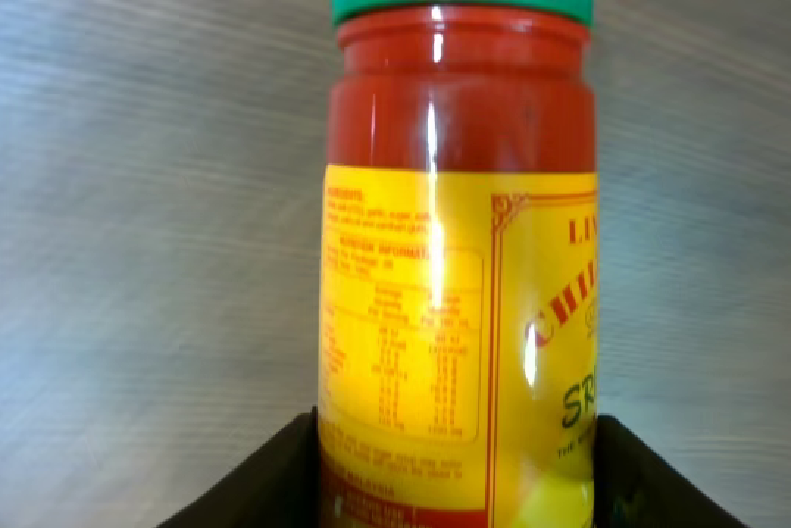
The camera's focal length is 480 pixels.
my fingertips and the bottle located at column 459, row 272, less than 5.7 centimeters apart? Yes
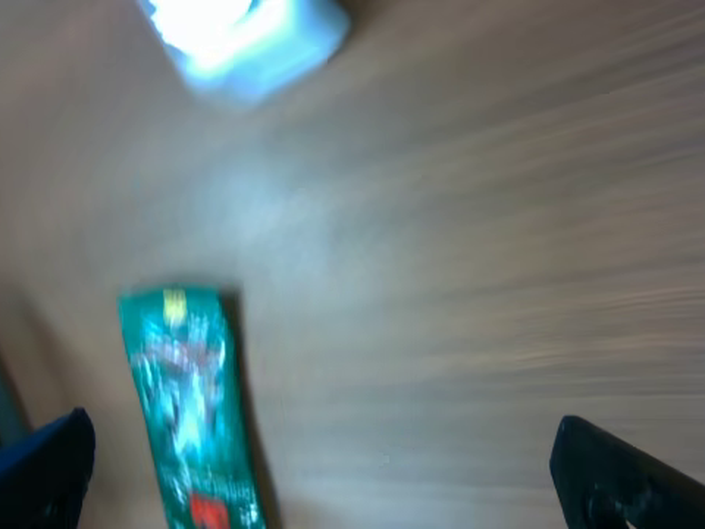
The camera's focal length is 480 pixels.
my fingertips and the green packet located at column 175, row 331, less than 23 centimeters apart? No
